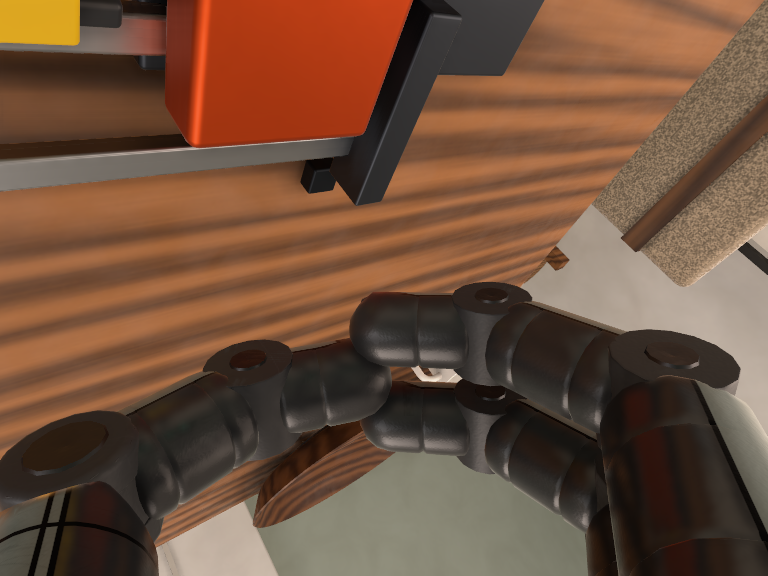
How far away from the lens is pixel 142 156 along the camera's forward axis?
0.222 meters

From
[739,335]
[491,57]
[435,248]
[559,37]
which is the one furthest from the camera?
[739,335]

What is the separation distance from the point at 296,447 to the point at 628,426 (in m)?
0.905

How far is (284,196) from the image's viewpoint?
13.98 inches

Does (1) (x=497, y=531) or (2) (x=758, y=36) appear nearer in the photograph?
(2) (x=758, y=36)

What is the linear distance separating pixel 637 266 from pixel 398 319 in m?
2.994

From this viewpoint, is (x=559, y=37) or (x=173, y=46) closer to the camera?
(x=173, y=46)

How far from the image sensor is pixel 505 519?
347.3 cm

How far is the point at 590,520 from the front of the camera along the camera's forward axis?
8.6cm

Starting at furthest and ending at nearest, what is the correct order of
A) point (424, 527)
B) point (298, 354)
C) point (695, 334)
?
point (424, 527)
point (695, 334)
point (298, 354)

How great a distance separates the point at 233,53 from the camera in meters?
0.174

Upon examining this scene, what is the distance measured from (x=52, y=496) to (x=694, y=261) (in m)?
1.036

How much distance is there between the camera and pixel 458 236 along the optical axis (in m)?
0.581

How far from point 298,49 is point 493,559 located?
369.5 centimetres

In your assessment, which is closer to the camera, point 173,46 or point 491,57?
point 173,46

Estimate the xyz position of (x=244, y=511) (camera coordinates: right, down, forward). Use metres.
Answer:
(-0.807, 1.292, 2.826)

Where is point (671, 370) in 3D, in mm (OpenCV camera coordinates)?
(41, 12, 70)

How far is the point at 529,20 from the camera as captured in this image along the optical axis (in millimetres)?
338

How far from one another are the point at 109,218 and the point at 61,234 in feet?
0.085

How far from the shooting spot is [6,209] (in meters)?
0.246

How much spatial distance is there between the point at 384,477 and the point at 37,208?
11.130ft

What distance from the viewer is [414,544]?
3.147 meters

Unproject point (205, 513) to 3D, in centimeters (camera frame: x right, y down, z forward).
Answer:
(-33.0, 41.6, 90.3)
